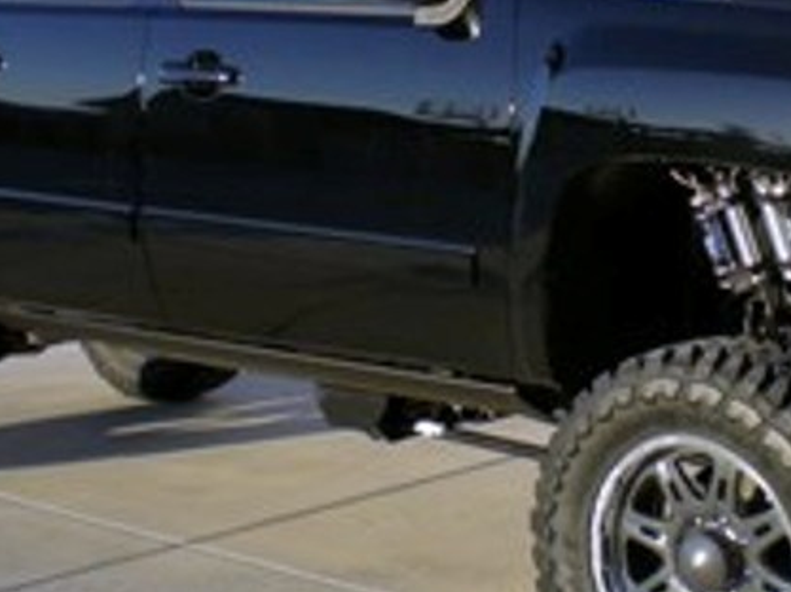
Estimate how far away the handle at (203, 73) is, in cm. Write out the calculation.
Endpoints: (161, 88), (235, 66)
True span: about 19.2 cm
Apparent span = sqrt((235 - 161)^2 + (88 - 66)^2) = 77 px
Focal length: about 2130 px
Depth = focal length * true span / apparent span = 2130 * 19.2 / 77 = 531.1 cm
